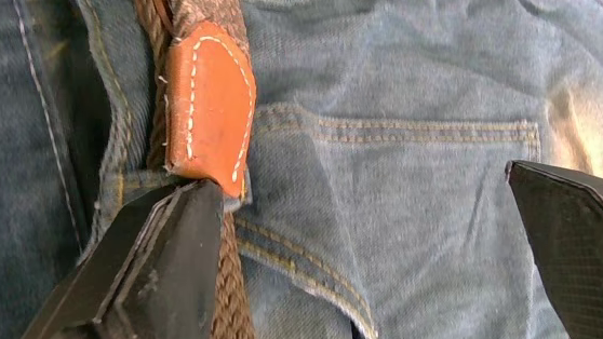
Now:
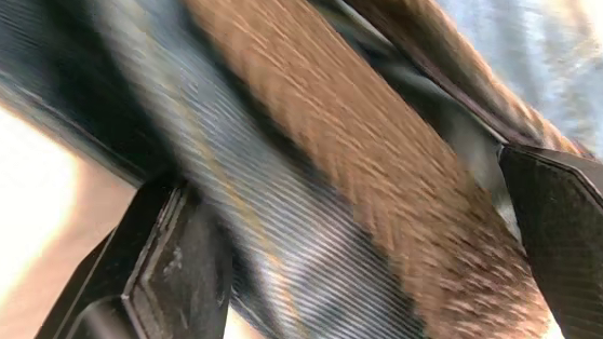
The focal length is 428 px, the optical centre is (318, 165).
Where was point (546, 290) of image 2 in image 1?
on the gripper
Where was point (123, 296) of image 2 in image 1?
on the gripper
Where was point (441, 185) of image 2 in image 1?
out of view
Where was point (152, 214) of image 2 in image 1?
on the gripper
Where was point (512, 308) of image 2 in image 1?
out of view
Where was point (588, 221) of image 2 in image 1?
on the gripper
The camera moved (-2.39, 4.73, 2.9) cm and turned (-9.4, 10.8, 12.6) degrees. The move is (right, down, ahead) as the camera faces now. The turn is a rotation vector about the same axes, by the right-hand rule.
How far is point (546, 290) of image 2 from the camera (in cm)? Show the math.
In image 1: it moves with the camera, so can't triangulate
Depth ~ 8.2 cm
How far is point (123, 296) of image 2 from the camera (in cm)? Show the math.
In image 1: it moves with the camera, so can't triangulate
Depth ~ 5.6 cm
